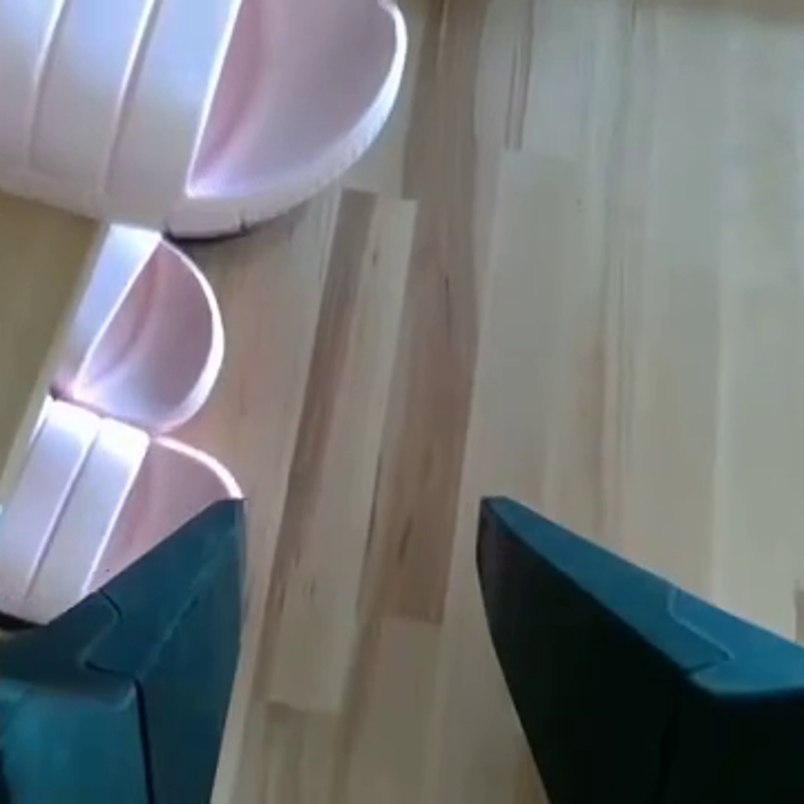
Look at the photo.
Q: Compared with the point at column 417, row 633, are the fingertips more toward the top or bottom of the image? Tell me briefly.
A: The fingertips are closer to the top edge than the point at column 417, row 633.
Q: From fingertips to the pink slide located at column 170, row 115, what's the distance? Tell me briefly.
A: 14.6 centimetres in a straight line.
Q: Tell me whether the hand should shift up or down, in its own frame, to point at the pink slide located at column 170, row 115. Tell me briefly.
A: The gripper should go up.
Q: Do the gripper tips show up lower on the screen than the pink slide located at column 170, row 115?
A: Yes.
